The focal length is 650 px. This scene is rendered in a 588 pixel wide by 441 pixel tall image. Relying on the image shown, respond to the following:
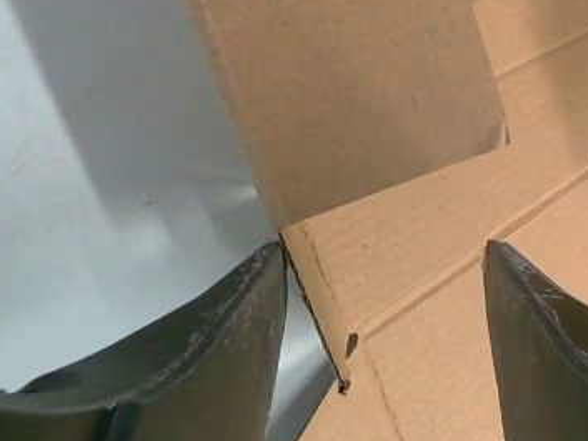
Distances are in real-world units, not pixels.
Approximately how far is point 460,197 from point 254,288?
10.3cm

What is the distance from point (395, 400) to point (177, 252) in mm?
79

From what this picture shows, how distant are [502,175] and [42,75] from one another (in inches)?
5.45

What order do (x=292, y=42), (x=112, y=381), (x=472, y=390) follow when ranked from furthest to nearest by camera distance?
(x=472, y=390), (x=292, y=42), (x=112, y=381)

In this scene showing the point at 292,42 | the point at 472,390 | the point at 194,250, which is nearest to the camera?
the point at 292,42

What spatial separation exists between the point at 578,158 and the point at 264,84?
0.14m

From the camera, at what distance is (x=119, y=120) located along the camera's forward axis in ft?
0.49

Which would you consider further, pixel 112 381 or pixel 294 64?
pixel 294 64

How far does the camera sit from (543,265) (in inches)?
8.63

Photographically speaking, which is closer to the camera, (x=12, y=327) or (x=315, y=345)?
(x=12, y=327)

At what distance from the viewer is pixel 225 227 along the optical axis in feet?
0.54

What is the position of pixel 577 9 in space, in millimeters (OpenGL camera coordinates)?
(105, 78, -225)

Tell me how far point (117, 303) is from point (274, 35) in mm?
69

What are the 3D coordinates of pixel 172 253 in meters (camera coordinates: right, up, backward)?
(-0.028, -0.008, -0.158)

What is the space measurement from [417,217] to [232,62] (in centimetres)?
8.1

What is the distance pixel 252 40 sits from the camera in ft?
0.45

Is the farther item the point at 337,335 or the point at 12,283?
the point at 337,335

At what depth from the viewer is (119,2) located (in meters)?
0.15

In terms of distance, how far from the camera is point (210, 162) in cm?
16.1

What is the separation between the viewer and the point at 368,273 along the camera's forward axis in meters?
0.18

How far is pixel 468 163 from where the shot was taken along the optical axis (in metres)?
0.20

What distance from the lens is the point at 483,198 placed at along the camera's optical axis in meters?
0.20

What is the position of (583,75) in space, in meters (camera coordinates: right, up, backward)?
(0.107, 0.054, -0.227)
